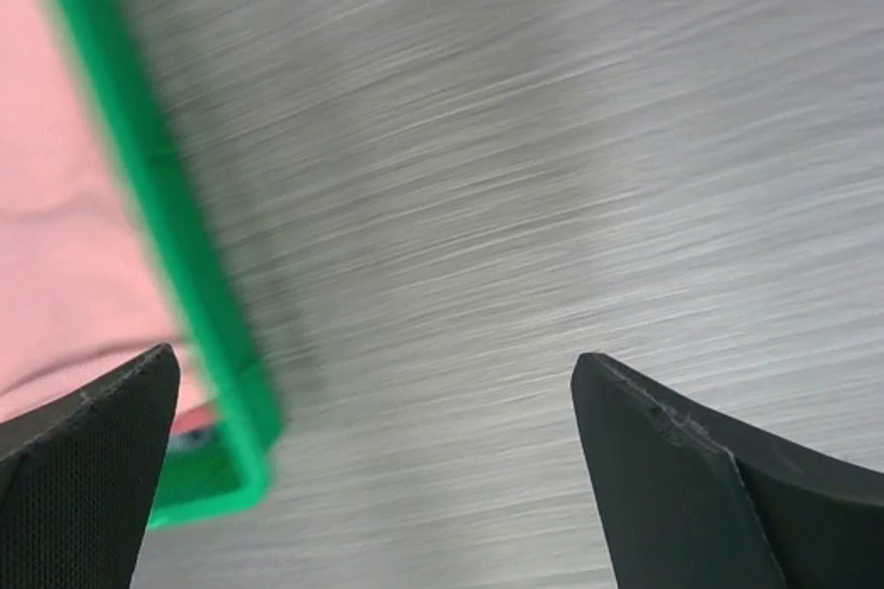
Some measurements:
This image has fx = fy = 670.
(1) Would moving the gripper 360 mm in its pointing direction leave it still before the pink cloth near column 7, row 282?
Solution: No.
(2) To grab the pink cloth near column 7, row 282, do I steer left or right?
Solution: Going by the photo, left.
